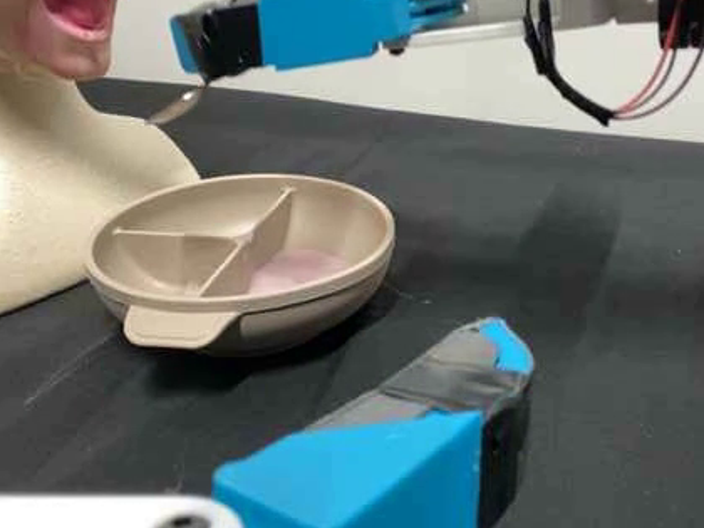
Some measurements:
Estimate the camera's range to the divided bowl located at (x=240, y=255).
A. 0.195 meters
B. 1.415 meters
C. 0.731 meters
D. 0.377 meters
D
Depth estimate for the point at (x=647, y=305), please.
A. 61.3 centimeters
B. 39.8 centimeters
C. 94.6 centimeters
B
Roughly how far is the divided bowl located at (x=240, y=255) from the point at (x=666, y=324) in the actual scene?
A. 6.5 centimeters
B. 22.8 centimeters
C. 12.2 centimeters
B
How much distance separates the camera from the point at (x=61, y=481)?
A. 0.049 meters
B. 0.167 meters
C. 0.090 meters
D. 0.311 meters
D
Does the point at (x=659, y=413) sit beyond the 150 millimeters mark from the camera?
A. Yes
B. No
A
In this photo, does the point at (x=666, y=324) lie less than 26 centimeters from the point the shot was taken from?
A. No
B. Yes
A
